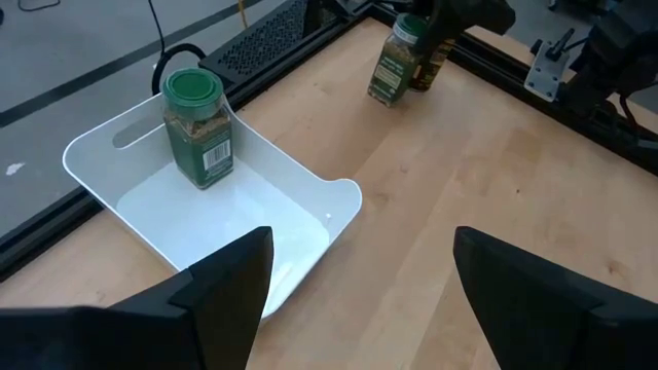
Query: If the green-lidded spice jar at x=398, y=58 is the target, is a rightward correction in the camera view the wrong move?
A) no
B) yes
Result: A
Query: Would lifting the white tray at x=186, y=220 straight up in the picture leave it on the left side of the image?
A) no
B) yes
Result: B
